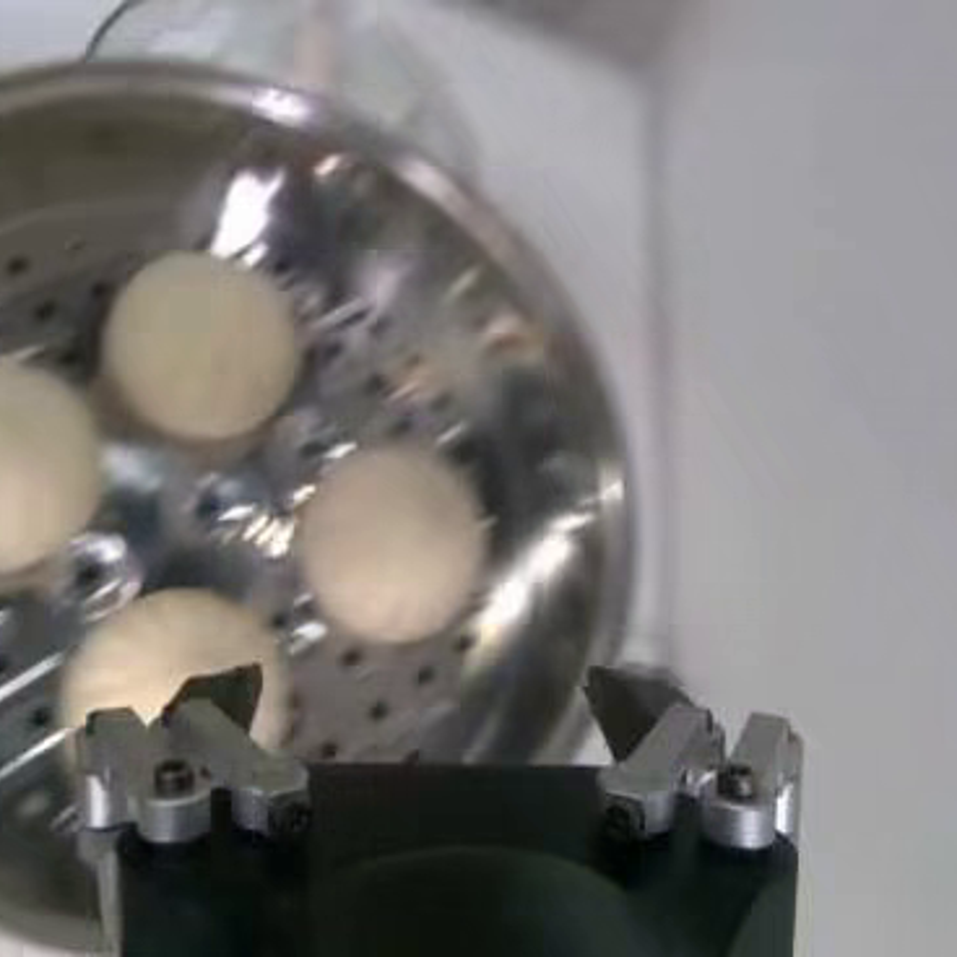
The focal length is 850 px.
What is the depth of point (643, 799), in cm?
14.8
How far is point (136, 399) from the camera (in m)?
0.326
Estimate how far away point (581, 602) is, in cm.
31.3
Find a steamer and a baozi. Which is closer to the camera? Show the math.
Steamer: pixel (544, 443), depth ~ 35.6 cm
Baozi: pixel (198, 344), depth ~ 31.4 cm
Depths: 31.4 < 35.6
Answer: baozi
